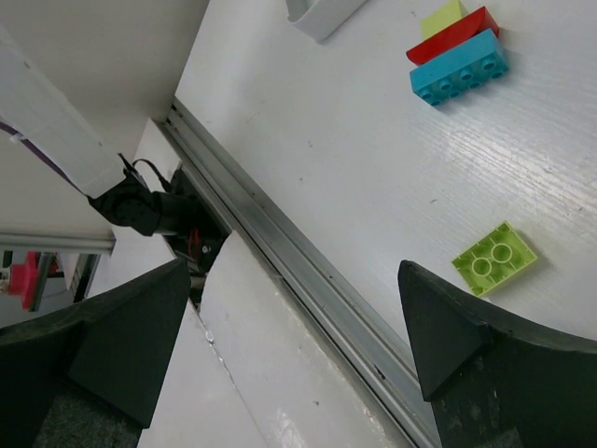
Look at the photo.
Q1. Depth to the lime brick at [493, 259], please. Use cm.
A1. approximately 24.3 centimeters

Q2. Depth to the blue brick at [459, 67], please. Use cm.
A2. approximately 26.5 centimeters

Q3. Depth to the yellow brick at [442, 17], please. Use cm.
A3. approximately 27.9 centimeters

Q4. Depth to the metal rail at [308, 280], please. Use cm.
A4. approximately 39.7 centimeters

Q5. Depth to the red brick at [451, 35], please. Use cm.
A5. approximately 27.3 centimeters

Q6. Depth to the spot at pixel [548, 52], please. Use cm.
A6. approximately 25.2 centimeters

